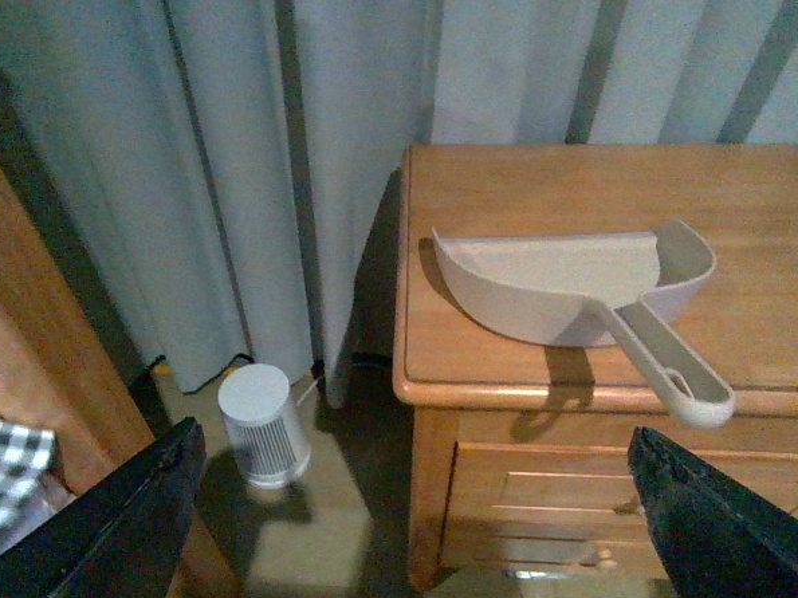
Which side of the fingers is the dustpan seen at (557, 276) on, and how far over in cm? Tell me briefly.
About 16.2 centimeters right.
camera to the dustpan seen at (557, 276) distance pls
Use cm. Answer in a sentence.
I'd estimate 48.2 centimeters.
